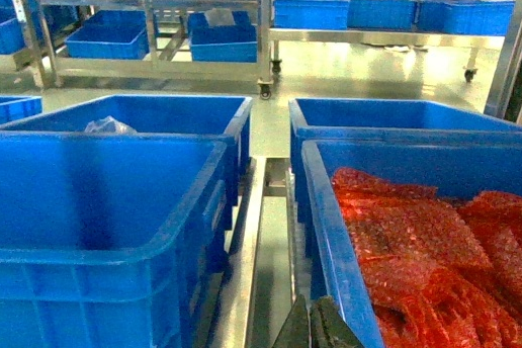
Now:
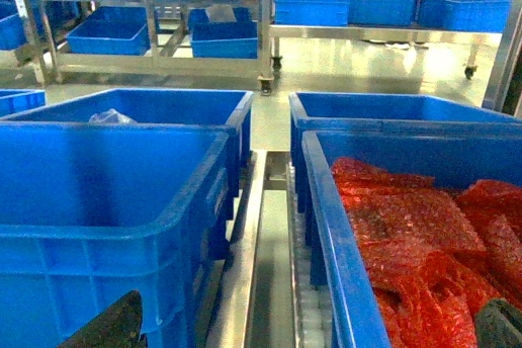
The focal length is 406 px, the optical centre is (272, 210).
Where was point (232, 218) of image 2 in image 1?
[230, 227]
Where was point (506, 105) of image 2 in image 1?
[508, 110]
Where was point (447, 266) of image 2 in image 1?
[452, 284]
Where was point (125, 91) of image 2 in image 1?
[123, 97]
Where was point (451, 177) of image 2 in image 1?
[454, 187]
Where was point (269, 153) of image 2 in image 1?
[268, 159]
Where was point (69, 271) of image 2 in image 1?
[58, 297]
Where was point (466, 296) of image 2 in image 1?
[473, 318]
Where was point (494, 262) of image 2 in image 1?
[500, 278]
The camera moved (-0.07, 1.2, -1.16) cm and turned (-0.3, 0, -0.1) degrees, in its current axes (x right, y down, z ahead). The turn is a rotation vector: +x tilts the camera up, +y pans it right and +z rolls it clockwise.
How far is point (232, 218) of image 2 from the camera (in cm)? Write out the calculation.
Same point in image 1: (230, 227)
Lens distortion: small
Corrected for the turn = (230, 227) rotated by (0.3, 0, 0.1) degrees = (230, 225)
Parallax in y = 225 − 218 = 7 px, too small to triangulate
Depth ≈ 65.4 cm
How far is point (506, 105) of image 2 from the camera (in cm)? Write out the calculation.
Same point in image 1: (508, 110)
Lens distortion: small
Corrected for the turn = (508, 110) rotated by (0.3, 0, 0.1) degrees = (508, 108)
Parallax in y = 108 − 105 = 3 px, too small to triangulate
Depth ≈ 81.2 cm
